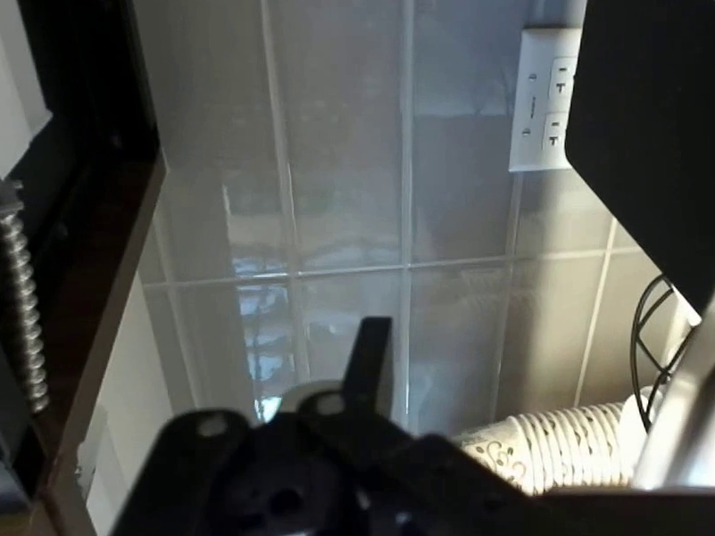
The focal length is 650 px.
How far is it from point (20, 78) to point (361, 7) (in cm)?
28.1

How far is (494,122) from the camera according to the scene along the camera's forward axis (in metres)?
0.55

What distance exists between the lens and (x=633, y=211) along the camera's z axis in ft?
1.12

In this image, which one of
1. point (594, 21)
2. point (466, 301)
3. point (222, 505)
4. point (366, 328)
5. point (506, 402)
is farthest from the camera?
point (506, 402)

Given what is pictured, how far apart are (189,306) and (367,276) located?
0.528 feet

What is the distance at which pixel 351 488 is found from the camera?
0.10 m

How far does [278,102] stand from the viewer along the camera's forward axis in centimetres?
51.9

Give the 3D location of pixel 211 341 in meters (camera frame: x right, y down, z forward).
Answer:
(-0.135, 0.069, 0.638)

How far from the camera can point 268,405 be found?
2.271 ft

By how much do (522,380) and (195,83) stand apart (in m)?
0.46

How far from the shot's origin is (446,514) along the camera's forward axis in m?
0.08

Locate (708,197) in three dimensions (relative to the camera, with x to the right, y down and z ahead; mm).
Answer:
(155, -31, 273)

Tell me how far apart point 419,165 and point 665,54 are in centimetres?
28.0

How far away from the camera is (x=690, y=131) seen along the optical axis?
284mm

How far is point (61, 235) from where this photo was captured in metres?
0.38

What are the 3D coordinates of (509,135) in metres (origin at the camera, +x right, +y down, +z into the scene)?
(0.132, -0.116, 0.557)

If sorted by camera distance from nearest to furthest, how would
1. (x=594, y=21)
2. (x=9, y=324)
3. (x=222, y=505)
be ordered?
(x=222, y=505)
(x=9, y=324)
(x=594, y=21)

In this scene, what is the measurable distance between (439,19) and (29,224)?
318 millimetres

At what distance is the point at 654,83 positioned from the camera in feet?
1.02

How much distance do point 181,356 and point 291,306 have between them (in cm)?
11.4

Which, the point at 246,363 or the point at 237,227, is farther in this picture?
the point at 246,363

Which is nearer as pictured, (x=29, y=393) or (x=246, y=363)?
(x=29, y=393)

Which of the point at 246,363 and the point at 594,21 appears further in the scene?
the point at 246,363
